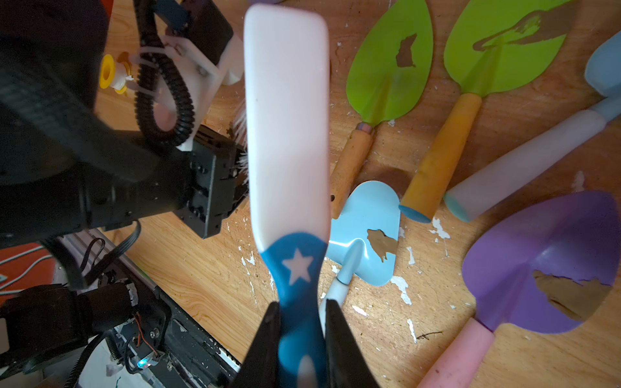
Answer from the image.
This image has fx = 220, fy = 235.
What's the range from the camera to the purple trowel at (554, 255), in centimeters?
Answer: around 15.6 cm
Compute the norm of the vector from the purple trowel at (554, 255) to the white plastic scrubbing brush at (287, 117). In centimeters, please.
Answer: around 21.5 cm
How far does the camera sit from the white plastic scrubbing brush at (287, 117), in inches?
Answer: around 2.9 in
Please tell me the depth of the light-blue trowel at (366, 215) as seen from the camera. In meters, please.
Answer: around 0.206 m
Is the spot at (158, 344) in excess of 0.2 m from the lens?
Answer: yes
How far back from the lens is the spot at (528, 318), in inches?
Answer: around 6.4 in
